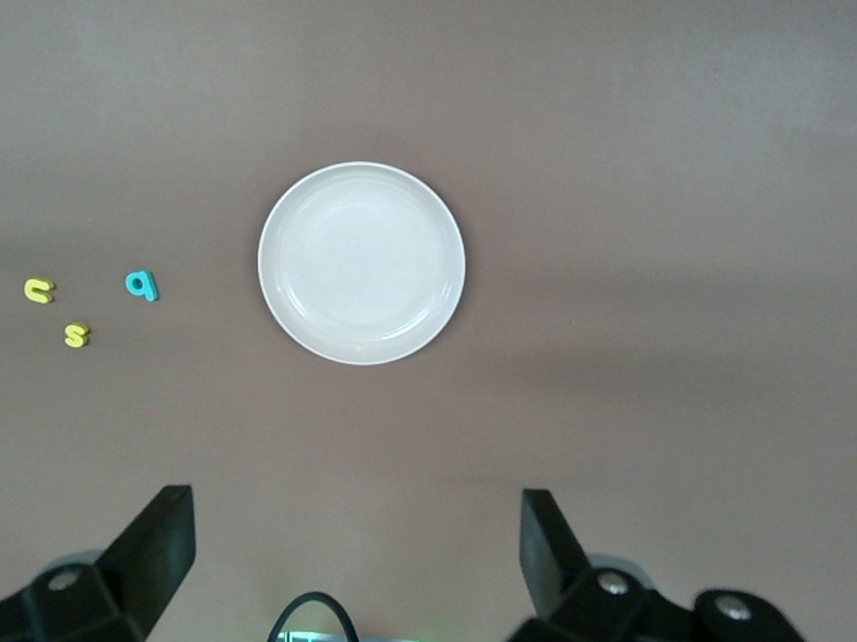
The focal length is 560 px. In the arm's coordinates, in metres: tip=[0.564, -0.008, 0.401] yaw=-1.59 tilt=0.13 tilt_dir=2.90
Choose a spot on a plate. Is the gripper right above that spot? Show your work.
Plate: at (362, 264)
Going straight down, the gripper lands at: (396, 262)
Error right in the image ≈ -0.034 m
Error up in the image ≈ -0.002 m
Image right, in the arm's axes = (cos(yaw), sin(yaw)) = (cos(-1.59), sin(-1.59)) = (-0.019, -1.000)
Image up, in the arm's axes = (-sin(yaw), cos(yaw)) = (1.000, -0.019)
Move = error right × image right + error up × image up = -0.034 × (-0.019, -1.000) + (-0.002) × (1.000, -0.019) = (-0.001, 0.034) m
New position = tip + move = (0.564, -0.008) + (-0.001, 0.034) = (0.563, 0.026) m
Distance to move = √((-0.001)² + 0.034²) = 0.034 m
Lined up (within 0.02 m)? 0.034 ≥ 0.02, so no
